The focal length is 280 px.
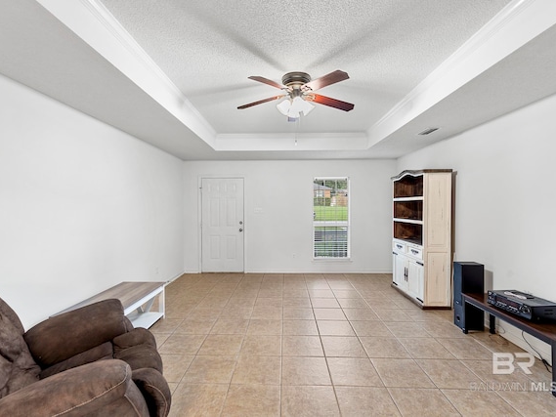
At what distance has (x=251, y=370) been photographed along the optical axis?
2.35m

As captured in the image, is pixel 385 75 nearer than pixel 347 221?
Yes

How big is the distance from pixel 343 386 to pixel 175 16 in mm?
2882

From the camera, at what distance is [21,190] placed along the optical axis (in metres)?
2.18

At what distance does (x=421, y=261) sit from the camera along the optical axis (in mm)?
3849

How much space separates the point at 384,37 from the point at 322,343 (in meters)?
2.74

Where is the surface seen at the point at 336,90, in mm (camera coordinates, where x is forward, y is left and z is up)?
(2990, -623, 1257)

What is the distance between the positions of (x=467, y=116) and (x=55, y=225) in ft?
13.8

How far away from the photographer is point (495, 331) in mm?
3067

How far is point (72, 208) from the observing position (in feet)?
8.87

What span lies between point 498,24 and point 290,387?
9.56ft

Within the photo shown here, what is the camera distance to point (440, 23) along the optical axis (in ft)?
6.26

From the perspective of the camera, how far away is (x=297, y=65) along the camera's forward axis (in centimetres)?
246

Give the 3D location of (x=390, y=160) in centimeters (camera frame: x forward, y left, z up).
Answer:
(578, -231, 98)

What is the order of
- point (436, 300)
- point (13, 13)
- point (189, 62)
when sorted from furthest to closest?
point (436, 300) > point (189, 62) > point (13, 13)

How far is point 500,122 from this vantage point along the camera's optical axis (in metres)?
3.00

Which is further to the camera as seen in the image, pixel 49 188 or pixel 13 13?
pixel 49 188

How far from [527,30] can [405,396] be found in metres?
2.51

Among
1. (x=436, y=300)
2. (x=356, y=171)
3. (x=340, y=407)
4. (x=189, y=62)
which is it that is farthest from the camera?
(x=356, y=171)

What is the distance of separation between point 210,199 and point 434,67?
4.49 meters

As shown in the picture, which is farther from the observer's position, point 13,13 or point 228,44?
point 228,44

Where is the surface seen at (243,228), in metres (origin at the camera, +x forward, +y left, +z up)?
(5.83, 0.71, -0.41)

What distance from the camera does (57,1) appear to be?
142 centimetres
